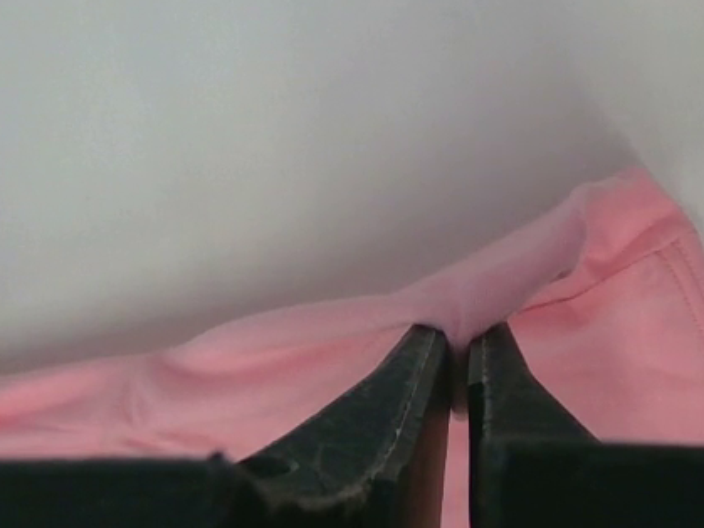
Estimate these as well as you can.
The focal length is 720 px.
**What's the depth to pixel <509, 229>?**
Close to 25.6 centimetres.

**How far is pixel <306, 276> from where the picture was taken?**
Approximately 29.1 centimetres.

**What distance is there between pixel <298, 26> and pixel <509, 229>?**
Around 11.4 centimetres.

